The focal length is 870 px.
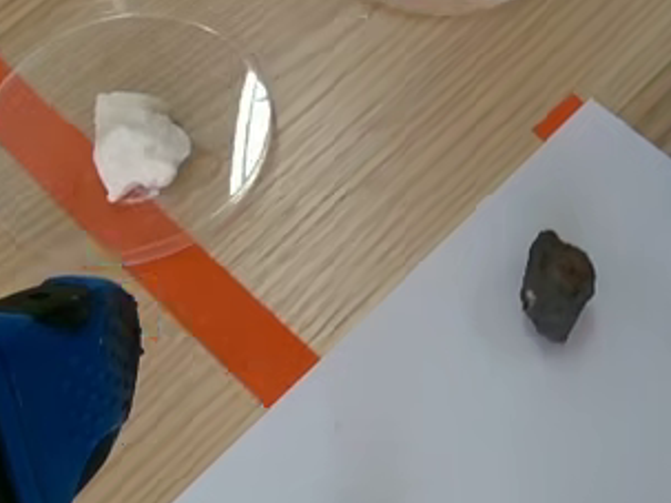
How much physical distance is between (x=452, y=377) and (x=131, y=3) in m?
0.17

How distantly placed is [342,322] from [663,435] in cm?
9.2

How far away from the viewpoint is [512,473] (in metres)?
0.22

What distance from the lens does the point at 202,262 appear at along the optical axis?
0.842ft

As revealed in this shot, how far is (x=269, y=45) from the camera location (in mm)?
291

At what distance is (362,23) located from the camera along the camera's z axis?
293 mm

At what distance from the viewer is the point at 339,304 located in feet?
0.81

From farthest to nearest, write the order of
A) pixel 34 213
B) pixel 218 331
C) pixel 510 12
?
pixel 510 12 > pixel 34 213 > pixel 218 331

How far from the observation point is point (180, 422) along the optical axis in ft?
0.77

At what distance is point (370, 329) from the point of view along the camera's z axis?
24.2 centimetres

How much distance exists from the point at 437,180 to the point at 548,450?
8.8cm

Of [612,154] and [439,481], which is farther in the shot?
[612,154]

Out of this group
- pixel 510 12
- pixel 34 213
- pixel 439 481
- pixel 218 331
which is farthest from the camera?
pixel 510 12

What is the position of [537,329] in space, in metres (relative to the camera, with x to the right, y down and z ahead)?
(0.056, 0.022, 0.238)

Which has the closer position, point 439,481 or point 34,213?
point 439,481

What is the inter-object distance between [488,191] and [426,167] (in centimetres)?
2.0

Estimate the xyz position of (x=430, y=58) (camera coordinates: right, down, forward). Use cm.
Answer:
(3.1, -6.2, 28.4)

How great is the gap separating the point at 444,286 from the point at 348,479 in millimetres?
61

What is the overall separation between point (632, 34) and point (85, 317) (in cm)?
23.4

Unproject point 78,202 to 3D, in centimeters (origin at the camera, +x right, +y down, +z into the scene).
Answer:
(-7.6, -1.4, 26.9)

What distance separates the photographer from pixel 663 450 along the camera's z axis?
0.721ft

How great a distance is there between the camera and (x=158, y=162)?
10.21 inches

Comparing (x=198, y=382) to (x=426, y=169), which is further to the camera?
(x=426, y=169)
